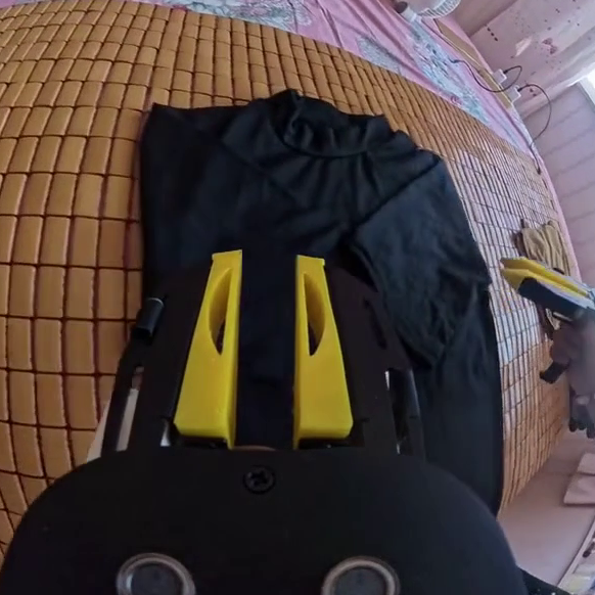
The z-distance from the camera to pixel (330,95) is 0.340m.
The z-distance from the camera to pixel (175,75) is 0.243m.
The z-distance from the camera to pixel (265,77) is 0.297m.
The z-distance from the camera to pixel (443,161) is 0.399m.
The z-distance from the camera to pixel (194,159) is 0.222m.
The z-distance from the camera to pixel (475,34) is 1.077m.
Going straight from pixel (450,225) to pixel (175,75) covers 0.418m.
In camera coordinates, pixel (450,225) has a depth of 0.380m.
